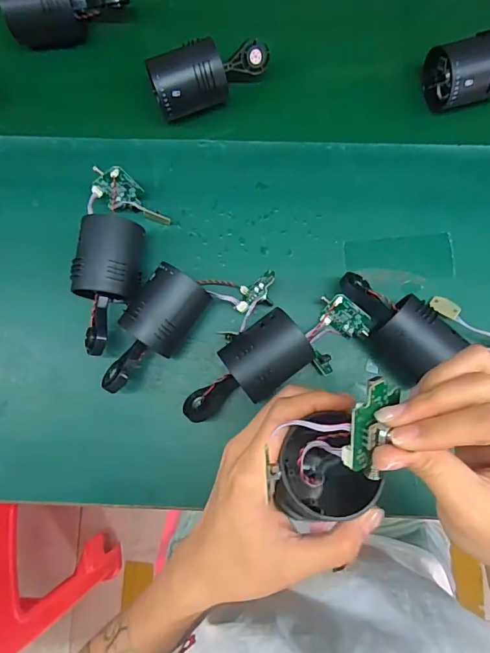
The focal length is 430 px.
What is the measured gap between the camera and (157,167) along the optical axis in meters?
0.426

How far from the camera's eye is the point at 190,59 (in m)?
0.396

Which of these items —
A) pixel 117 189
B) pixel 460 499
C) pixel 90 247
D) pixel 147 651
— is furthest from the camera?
pixel 117 189

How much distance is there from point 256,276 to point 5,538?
617mm

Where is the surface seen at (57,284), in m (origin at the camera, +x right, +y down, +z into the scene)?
(-0.184, -0.042, 0.424)

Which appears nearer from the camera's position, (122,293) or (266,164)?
(122,293)

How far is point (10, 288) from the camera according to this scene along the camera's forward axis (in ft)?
1.346

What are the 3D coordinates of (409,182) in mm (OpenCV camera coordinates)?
(157, -137, 411)

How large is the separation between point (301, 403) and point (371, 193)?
26.6 centimetres

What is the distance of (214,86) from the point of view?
0.404m

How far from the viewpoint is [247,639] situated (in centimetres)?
24.9

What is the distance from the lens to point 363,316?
0.374 m

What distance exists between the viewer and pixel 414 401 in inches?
7.75

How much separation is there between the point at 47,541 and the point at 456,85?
1188 millimetres

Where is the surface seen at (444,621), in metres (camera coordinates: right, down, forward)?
(0.118, 0.175, 0.256)

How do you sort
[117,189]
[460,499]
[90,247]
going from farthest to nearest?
[117,189] → [90,247] → [460,499]

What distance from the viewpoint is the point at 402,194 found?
409 mm

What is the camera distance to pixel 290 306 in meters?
0.404

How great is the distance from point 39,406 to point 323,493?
29.4 centimetres

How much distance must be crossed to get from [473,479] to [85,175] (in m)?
0.406

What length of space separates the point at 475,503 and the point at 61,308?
0.378m

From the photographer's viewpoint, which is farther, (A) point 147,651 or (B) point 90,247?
(B) point 90,247

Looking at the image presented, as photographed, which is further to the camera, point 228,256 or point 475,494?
point 228,256
